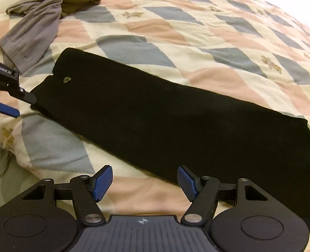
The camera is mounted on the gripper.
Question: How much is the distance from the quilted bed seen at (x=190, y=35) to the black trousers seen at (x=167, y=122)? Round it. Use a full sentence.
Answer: The quilted bed seen at (x=190, y=35) and the black trousers seen at (x=167, y=122) sit about 32 cm from each other.

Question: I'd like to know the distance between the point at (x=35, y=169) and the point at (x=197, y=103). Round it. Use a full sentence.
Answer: Between the point at (x=35, y=169) and the point at (x=197, y=103), the distance is 32 cm.

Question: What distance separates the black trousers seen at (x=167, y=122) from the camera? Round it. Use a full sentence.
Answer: The estimated depth of the black trousers seen at (x=167, y=122) from the camera is 28 cm.

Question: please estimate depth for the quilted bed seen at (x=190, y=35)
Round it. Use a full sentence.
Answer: From the viewpoint of this photo, the quilted bed seen at (x=190, y=35) is 44 cm away.

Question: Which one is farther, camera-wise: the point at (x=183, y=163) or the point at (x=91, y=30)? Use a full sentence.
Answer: When the point at (x=183, y=163) and the point at (x=91, y=30) are compared by camera distance, the farther is the point at (x=91, y=30).

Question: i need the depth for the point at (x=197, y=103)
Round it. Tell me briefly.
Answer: The point at (x=197, y=103) is at a depth of 28 cm.

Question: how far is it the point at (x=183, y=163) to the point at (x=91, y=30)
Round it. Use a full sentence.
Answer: The distance from the point at (x=183, y=163) to the point at (x=91, y=30) is 43 cm.

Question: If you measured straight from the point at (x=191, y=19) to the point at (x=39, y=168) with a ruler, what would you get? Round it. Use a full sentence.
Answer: A straight line from the point at (x=191, y=19) to the point at (x=39, y=168) would be 59 cm long.

